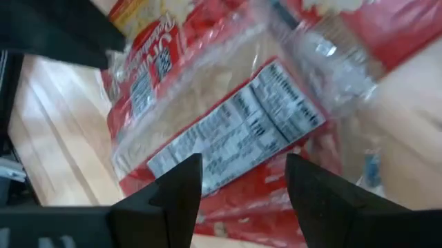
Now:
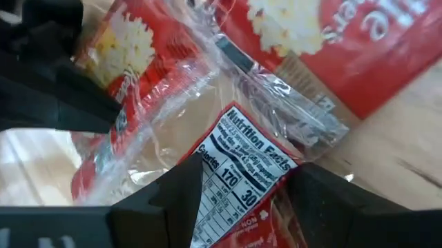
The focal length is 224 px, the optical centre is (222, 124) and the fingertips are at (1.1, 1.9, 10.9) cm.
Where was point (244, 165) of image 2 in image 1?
[274, 117]
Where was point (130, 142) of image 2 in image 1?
[172, 85]
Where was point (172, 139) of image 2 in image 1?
[212, 84]
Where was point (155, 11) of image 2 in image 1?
out of view
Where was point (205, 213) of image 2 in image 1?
[230, 154]
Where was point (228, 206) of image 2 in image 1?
[252, 152]
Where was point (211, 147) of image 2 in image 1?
[247, 95]
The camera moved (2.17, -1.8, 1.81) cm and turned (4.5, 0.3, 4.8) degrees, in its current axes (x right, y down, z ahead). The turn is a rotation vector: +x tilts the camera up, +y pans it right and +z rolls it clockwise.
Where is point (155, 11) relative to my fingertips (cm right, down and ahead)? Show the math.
Match in image 1: out of view, so can't triangulate
Depth ≈ 13.9 cm
Right of the camera = (x − centre x) × depth ÷ focal length = (155 − 222) × 13.9 ÷ 224 = -4.2 cm
Down from the camera = (y − centre y) × depth ÷ focal length = (11 − 124) × 13.9 ÷ 224 = -7.0 cm
From the fingertips = (right, down, depth) − fingertips = (-4.2, -7.0, 13.9) − (1.1, 1.9, 10.9) = (-5.3, -8.9, 3.0) cm
Between the fingers? no
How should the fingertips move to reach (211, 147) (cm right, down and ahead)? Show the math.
Match in image 1: (247, 95)
Lens distortion: small
Without the rotation = (247, 95) rotated by (-4.5, -0.3, -4.8) degrees = (244, 111)
Shift in y = 111 − 147 = -36 px
Pixels from centre = 111 − 124 = -13 px
Depth = (focal length × move down − pixels from centre × move ahead) ÷ shift = (224 × (-1.8) − (-13) × 1.81) ÷ (-36) = (-403.2 − (-23.53)) ÷ (-36) = -379.67 ÷ (-36) = 10.5 cm
Right of the camera = (x − centre x) × depth ÷ focal length = (211 − 222) × 10.5 ÷ 224 = -0.5 cm
Down from the camera = (y − centre y) × depth ÷ focal length = (147 − 124) × 10.5 ÷ 224 = 1.1 cm
From the fingertips = (right, down, depth) − fingertips = (-0.5, 1.1, 10.5) − (1.1, 1.9, 10.9) = (-1.6, -0.8, -0.4) cm
Between the fingers? yes
